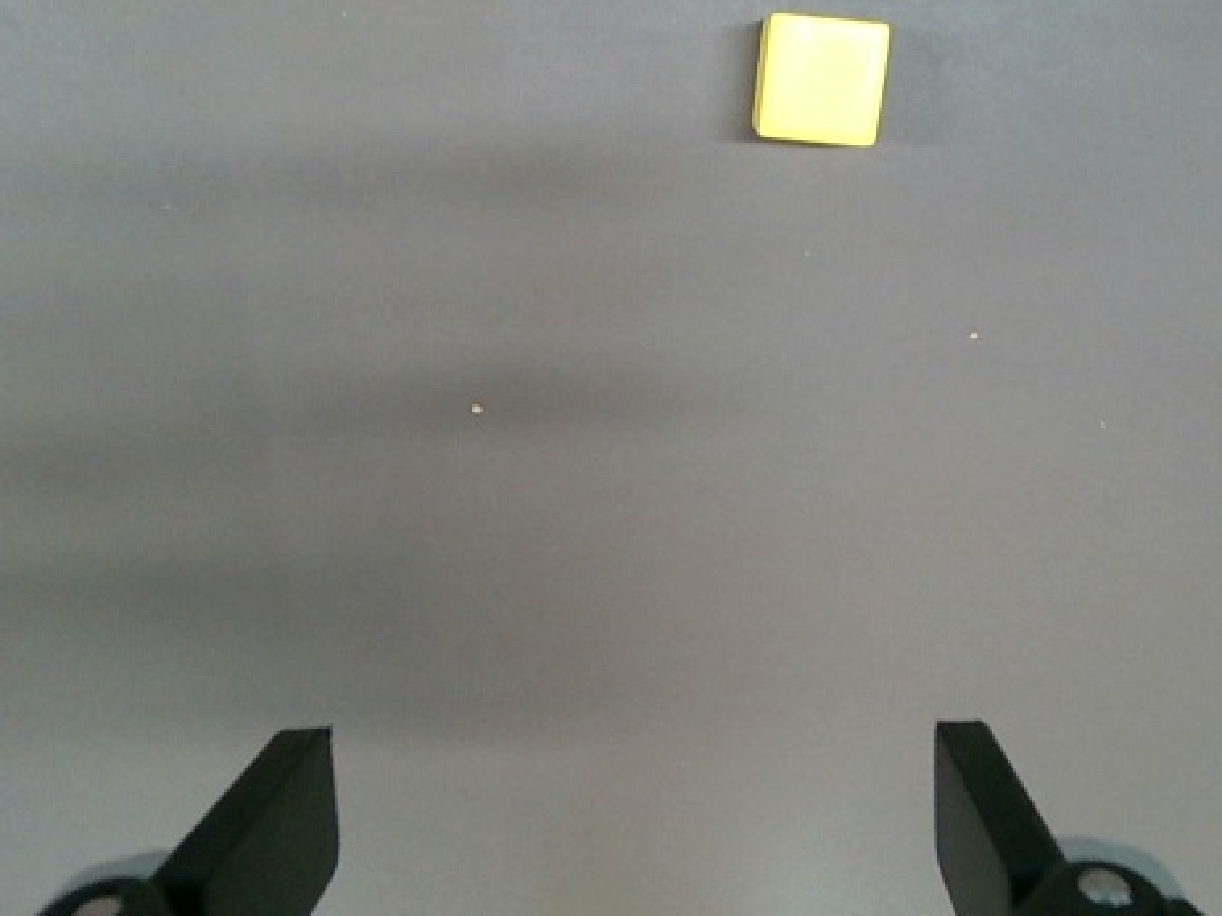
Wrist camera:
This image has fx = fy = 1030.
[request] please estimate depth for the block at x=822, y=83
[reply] about 42.0 centimetres
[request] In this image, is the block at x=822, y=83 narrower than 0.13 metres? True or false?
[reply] true
